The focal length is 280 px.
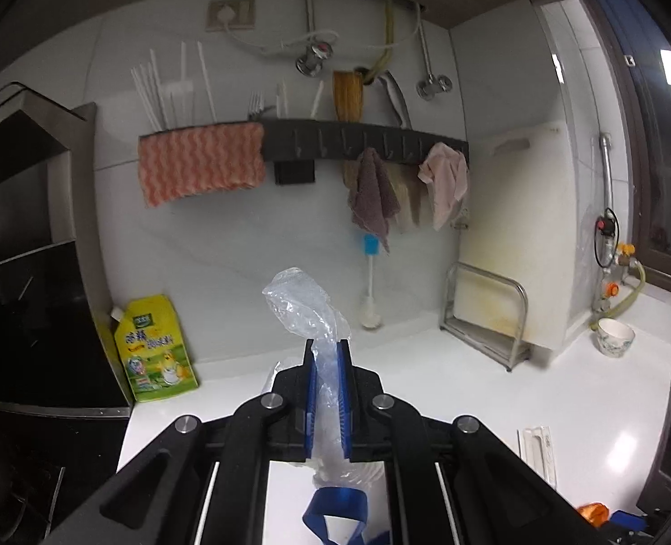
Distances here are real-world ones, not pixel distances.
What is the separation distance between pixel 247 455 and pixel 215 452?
0.017 metres

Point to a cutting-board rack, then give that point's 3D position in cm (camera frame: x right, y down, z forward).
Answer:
[489,318], at (30.5, 9.0, 48.2)

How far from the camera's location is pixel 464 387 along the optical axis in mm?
409

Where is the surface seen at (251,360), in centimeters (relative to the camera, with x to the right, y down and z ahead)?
(-15.2, 16.2, 47.2)

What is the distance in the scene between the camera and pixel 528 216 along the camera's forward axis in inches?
15.81

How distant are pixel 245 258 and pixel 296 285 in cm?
31.8

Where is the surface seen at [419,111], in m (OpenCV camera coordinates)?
(0.177, -0.338, 0.491)

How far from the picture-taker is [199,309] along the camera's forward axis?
1.400ft

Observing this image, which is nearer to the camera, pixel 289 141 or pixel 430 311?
pixel 289 141

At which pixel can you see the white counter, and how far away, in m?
(462, 382), 0.423 m

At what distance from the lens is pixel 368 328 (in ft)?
1.808

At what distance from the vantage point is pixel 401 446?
0.060 metres

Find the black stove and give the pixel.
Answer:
(34,336)

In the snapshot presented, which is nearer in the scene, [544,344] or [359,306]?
[544,344]

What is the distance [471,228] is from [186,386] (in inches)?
25.11

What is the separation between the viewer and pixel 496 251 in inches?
18.53

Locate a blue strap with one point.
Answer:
[340,521]

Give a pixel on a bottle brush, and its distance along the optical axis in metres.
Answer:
(372, 287), 0.531 metres

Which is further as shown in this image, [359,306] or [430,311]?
[430,311]

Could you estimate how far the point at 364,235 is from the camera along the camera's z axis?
19.70 inches

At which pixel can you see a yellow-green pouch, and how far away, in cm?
[155,350], 38.6 cm

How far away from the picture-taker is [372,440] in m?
0.066

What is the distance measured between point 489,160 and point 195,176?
542 millimetres
